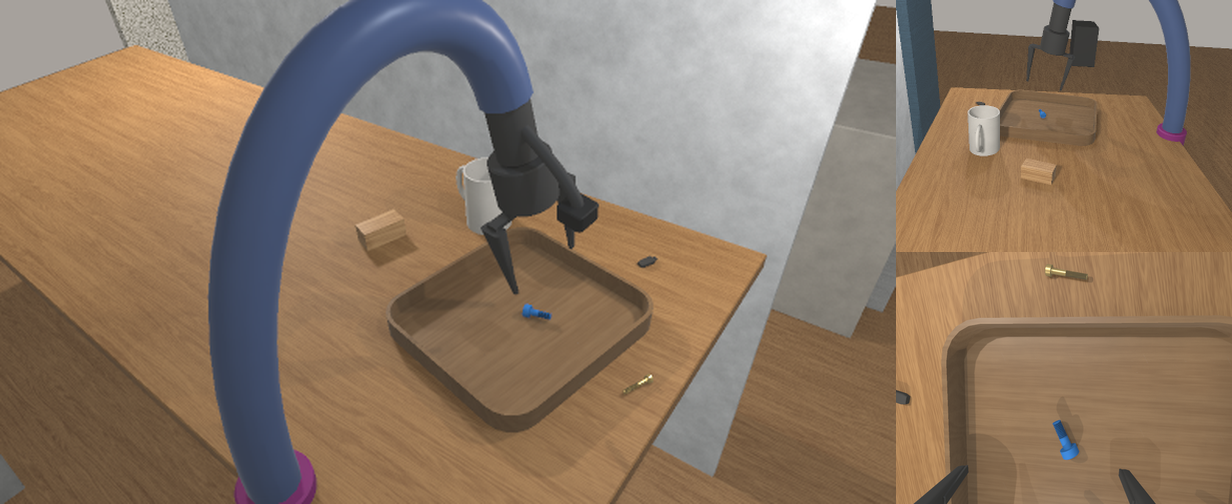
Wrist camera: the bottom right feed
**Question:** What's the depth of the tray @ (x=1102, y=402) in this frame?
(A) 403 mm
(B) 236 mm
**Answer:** B

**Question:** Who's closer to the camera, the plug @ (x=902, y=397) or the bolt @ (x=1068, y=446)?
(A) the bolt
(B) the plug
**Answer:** A

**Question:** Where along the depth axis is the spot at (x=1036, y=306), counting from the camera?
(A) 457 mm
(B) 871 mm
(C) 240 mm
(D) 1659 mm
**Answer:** C

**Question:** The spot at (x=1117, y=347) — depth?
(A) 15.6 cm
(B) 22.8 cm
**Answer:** B

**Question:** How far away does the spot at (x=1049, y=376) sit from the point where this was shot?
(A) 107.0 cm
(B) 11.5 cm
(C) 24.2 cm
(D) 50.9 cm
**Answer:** C

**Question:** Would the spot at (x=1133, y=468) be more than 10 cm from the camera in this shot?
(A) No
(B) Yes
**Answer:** B

